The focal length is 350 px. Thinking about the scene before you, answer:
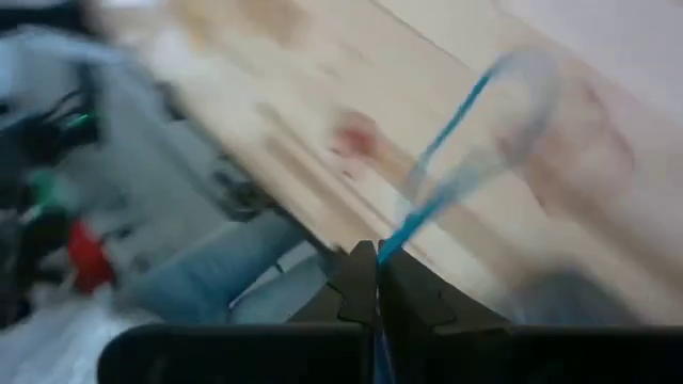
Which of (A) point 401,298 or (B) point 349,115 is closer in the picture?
(A) point 401,298

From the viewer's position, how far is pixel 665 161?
0.219 metres

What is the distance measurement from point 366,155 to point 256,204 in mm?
176

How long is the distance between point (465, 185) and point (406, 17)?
5.84 inches

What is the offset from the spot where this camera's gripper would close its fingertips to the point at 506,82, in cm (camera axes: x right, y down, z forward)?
(11.0, -10.0, 14.5)

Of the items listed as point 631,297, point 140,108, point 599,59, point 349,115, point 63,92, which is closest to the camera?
point 599,59

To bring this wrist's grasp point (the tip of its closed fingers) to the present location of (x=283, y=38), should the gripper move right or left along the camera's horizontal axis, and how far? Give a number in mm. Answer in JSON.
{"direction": "left", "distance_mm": 72}

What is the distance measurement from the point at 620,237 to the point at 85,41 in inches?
28.41

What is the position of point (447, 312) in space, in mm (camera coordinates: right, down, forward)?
(19, 21, 63)

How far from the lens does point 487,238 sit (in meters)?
0.315

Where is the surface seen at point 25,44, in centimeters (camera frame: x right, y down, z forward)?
(-48.6, -22.9, 52.7)

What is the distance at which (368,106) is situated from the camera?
0.330 m

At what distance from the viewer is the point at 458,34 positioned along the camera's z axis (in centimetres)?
26.0

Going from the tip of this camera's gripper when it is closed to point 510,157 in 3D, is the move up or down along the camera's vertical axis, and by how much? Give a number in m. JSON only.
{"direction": "up", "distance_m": 0.047}

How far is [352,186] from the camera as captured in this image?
1.259 feet

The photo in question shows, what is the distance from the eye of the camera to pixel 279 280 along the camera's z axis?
873mm

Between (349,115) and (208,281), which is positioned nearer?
(349,115)

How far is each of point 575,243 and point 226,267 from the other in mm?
715

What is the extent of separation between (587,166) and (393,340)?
0.236 metres

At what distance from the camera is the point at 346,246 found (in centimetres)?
43.2

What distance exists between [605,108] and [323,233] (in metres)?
0.315

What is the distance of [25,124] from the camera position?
2.160 feet

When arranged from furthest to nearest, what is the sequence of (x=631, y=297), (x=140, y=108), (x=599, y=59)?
(x=140, y=108), (x=631, y=297), (x=599, y=59)

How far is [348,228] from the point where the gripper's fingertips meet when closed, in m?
0.309

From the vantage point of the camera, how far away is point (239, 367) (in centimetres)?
3.6

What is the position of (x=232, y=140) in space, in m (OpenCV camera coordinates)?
(-0.153, -0.074, 0.481)

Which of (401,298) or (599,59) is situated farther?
(599,59)
